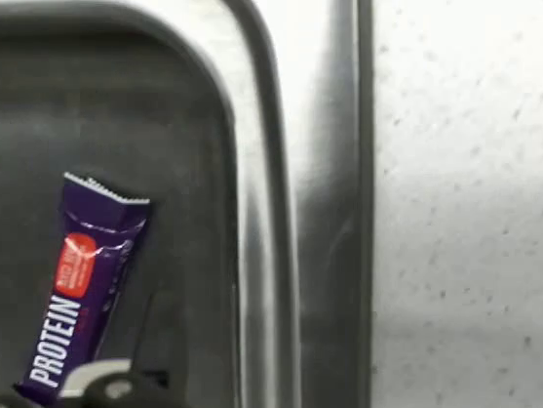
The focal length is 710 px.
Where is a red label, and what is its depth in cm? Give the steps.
Location: (73, 273)
Edge pixels: (67, 296), (83, 235)
Size in pixels = √((83 - 67)² + (296 - 235)²) = 63 px
Real size ≈ 3.6 cm
Depth = focal length × real size / size in pixels = 710 × 3.6 / 63 = 40.6 cm
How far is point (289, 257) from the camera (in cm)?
26.7
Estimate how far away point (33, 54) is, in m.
0.376
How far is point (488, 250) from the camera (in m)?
0.260
